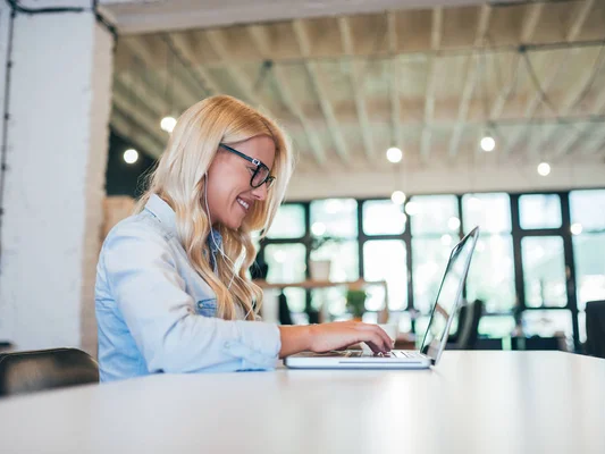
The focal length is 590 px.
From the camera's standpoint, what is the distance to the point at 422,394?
0.70 m

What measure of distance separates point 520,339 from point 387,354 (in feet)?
21.0

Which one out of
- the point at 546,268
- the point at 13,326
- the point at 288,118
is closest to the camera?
the point at 13,326

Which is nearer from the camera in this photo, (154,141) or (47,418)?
(47,418)

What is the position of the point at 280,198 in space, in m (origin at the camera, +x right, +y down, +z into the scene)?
(-0.06, -0.09, 1.75)

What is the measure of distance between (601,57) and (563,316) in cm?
531

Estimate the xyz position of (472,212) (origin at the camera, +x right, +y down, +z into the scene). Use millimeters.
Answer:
(3098, -258, 10704)

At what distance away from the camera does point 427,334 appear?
156cm

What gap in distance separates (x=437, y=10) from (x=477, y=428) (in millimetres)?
5206

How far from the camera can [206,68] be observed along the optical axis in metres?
6.59

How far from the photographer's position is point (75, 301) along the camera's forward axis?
321 centimetres

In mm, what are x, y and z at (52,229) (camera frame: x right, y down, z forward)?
(-1395, 16, 3256)

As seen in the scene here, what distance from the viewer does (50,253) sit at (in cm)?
326

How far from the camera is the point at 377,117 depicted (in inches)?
324

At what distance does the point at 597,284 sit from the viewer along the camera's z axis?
10402mm

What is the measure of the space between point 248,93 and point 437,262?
529 centimetres

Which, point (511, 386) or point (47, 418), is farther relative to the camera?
point (511, 386)

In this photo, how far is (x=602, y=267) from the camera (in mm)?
10388

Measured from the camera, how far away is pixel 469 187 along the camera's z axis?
10.7 metres

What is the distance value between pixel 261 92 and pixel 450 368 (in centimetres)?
683

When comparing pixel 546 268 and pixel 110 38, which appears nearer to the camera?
pixel 110 38

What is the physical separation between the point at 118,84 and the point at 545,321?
7.73 meters

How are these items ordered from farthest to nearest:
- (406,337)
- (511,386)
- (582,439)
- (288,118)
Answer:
(288,118)
(406,337)
(511,386)
(582,439)
